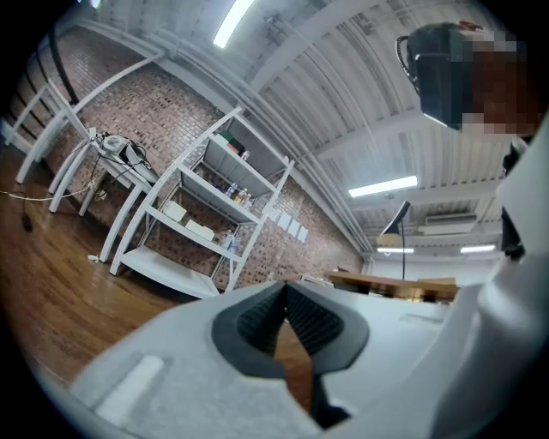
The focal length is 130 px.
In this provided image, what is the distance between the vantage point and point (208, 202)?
1473mm

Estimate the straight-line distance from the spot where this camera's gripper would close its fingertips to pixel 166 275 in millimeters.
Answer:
1185

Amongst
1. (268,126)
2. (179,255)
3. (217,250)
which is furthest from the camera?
(268,126)

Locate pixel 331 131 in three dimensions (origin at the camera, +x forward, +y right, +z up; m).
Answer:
(1.898, 0.923, 1.498)

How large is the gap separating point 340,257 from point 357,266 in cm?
158.2

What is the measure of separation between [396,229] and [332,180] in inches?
96.45

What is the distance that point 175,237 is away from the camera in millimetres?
1234

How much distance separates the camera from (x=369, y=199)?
2.844m

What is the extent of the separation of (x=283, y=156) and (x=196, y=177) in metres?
1.939

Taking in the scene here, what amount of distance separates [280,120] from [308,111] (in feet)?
1.820

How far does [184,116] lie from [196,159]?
70.4cm

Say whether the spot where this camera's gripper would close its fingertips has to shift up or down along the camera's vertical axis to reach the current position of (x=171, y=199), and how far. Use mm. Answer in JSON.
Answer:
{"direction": "up", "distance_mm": 271}

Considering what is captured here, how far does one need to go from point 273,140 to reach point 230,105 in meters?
0.990

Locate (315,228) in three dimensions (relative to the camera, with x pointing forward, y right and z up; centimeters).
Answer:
(273.9, 80.8, -22.5)

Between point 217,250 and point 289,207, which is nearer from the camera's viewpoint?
point 217,250

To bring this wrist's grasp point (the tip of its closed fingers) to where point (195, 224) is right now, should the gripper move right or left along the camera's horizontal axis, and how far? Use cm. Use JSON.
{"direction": "left", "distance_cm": 71.3}

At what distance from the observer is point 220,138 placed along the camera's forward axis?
1.065m

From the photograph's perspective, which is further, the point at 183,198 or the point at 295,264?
the point at 295,264

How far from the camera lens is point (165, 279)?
729mm

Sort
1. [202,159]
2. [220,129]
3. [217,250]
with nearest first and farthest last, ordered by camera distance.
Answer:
[217,250]
[202,159]
[220,129]

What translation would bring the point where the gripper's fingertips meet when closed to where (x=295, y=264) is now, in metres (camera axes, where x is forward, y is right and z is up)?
(2.220, 0.320, -0.817)

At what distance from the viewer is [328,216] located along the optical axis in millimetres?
3090

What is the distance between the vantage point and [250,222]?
1.417 metres

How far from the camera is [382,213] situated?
2.903m

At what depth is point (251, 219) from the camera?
1208mm

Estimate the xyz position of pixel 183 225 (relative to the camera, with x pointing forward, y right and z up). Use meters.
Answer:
(1.310, -1.104, -0.081)

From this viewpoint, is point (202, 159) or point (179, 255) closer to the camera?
point (179, 255)
